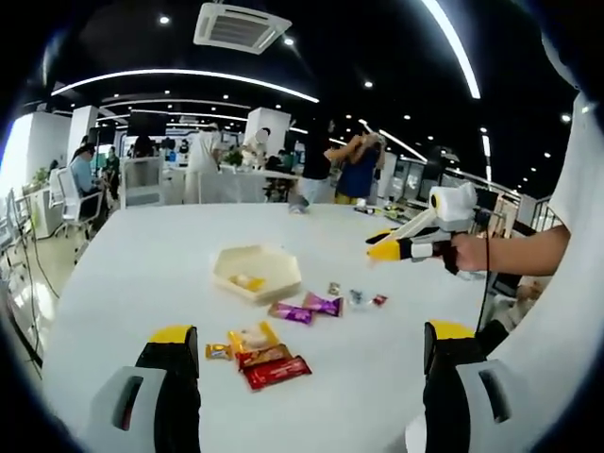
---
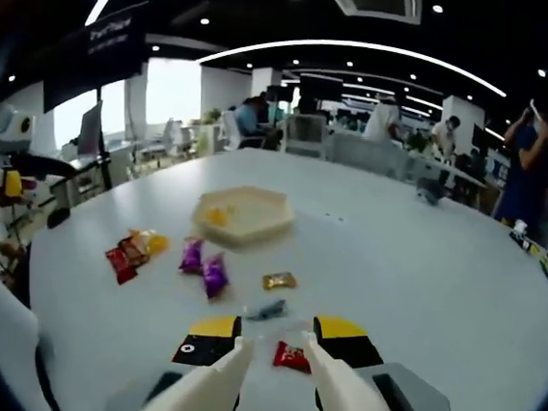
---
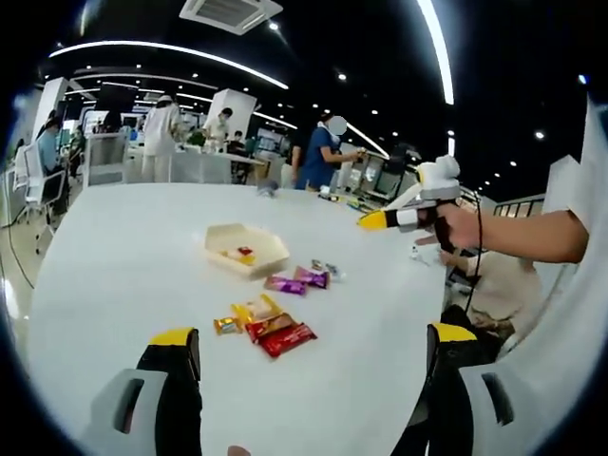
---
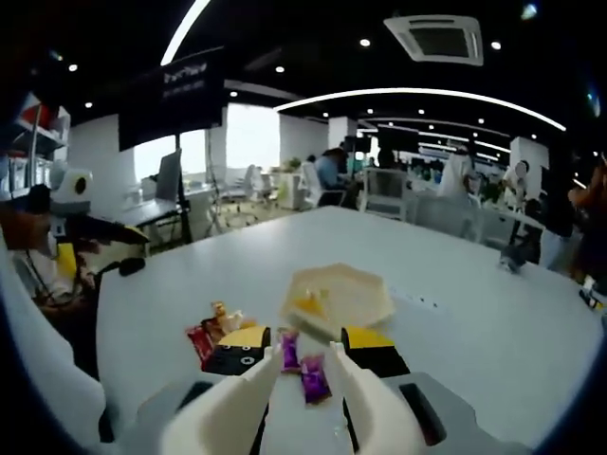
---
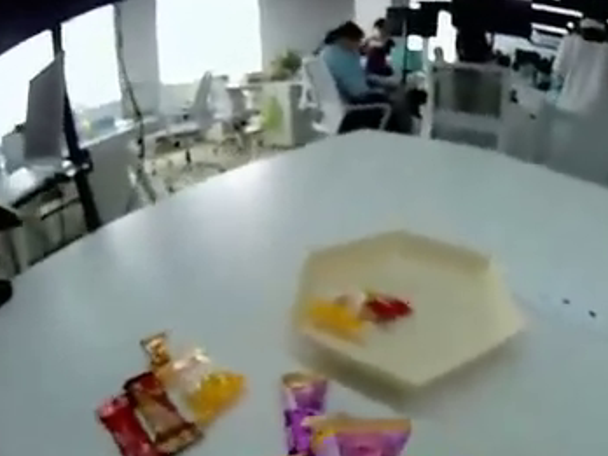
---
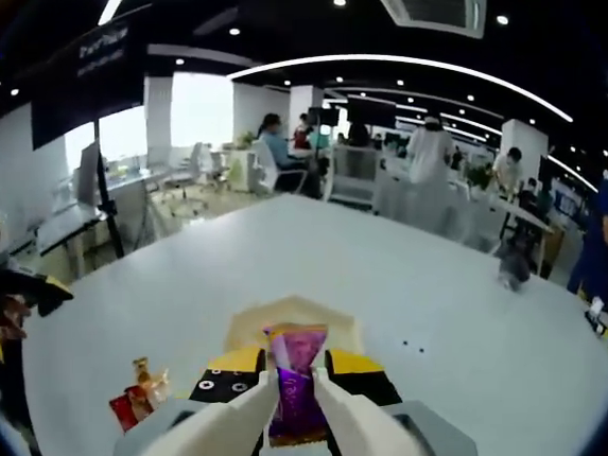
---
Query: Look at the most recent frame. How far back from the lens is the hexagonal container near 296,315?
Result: 14.2 inches
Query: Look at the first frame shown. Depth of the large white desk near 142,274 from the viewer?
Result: 13.9 inches
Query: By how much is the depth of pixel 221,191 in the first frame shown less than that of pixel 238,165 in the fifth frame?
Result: 99.9 inches
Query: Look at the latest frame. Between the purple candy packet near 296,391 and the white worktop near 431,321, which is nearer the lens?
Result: The purple candy packet
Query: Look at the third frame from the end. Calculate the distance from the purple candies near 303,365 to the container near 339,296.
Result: 7.3 inches
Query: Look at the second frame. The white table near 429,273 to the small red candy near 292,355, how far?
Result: 11.6 inches
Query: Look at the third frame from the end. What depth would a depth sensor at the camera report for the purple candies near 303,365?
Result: 9.2 inches
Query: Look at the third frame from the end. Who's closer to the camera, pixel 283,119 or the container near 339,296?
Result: The container near 339,296
